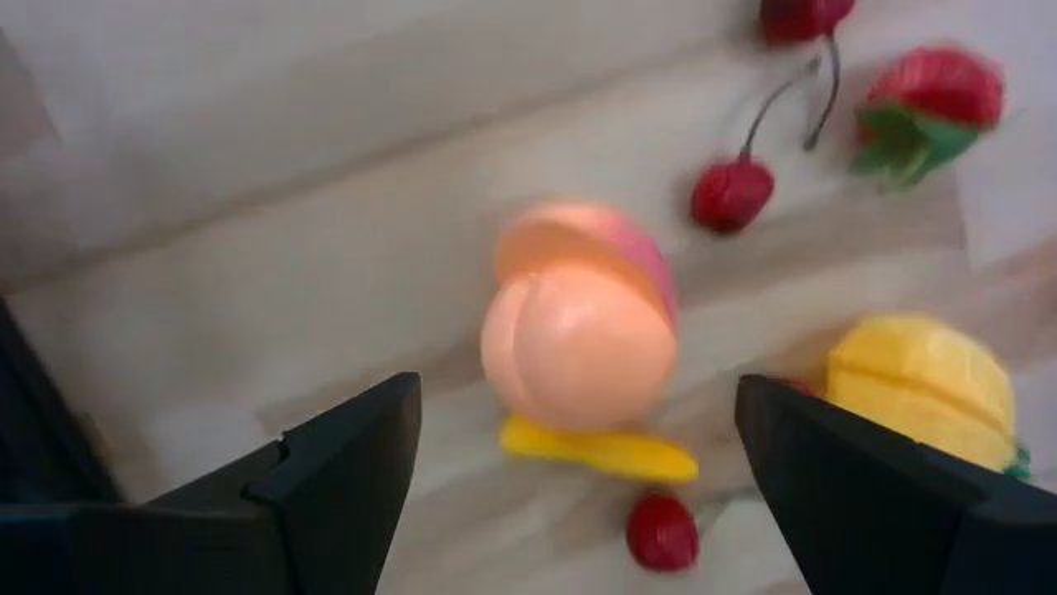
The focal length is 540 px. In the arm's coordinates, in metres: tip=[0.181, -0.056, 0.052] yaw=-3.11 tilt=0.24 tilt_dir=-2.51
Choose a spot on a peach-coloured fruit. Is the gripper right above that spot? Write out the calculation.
Peach-coloured fruit: pixel (578, 331)
Where the gripper would land: (561, 368)
Gap right in the picture ≈ 0.004 m
Gap up in the picture ≈ 0.009 m
Picture right, in the arm's axes = (cos(yaw), sin(yaw)) = (cos(-3.11), sin(-3.11)) = (-1.000, -0.032)
Picture up, in the arm's axes = (-sin(yaw), cos(yaw)) = (0.032, -1.000)
Move = gap right × picture right + gap up × picture up = 0.004 × (-1.000, -0.032) + 0.009 × (0.032, -1.000) = (-0.004, -0.009) m
New position = tip + move = (0.181, -0.056) + (-0.004, -0.009) = (0.177, -0.065) m
Length of the move = √((-0.004)² + (-0.009)²) = 0.010 m
Lined up (within 0.02 m)? 0.010 < 0.02, so yes
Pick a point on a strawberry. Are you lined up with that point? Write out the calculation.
Strawberry: pixel (929, 103)
Where the gripper would land: (561, 368)
Gap right in the picture ≈ 0.105 m
Gap up in the picture ≈ 0.064 m
Picture right, in the arm's axes = (cos(yaw), sin(yaw)) = (cos(-3.11), sin(-3.11)) = (-1.000, -0.032)
Picture up, in the arm's axes = (-sin(yaw), cos(yaw)) = (0.032, -1.000)
Move = gap right × picture right + gap up × picture up = 0.105 × (-1.000, -0.032) + 0.064 × (0.032, -1.000) = (-0.103, -0.067) m
New position = tip + move = (0.181, -0.056) + (-0.103, -0.067) = (0.078, -0.123) m
Length of the move = √((-0.103)² + (-0.067)²) = 0.123 m
Lined up (within 0.02 m)? 0.123 ≥ 0.02, so no
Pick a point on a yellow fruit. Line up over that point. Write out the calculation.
Yellow fruit: pixel (922, 382)
Where the gripper would land: (561, 368)
Gap right in the picture ≈ 0.101 m
Gap up in the picture ≈ -0.010 m
Picture right, in the arm's axes = (cos(yaw), sin(yaw)) = (cos(-3.11), sin(-3.11)) = (-1.000, -0.032)
Picture up, in the arm's axes = (-sin(yaw), cos(yaw)) = (0.032, -1.000)
Move = gap right × picture right + gap up × picture up = 0.101 × (-1.000, -0.032) + (-0.010) × (0.032, -1.000) = (-0.101, 0.007) m
New position = tip + move = (0.181, -0.056) + (-0.101, 0.007) = (0.080, -0.049) m
Length of the move = √((-0.101)² + 0.007²) = 0.101 m
Lined up to begin with (within 0.02 m)? 0.101 ≥ 0.02, so no
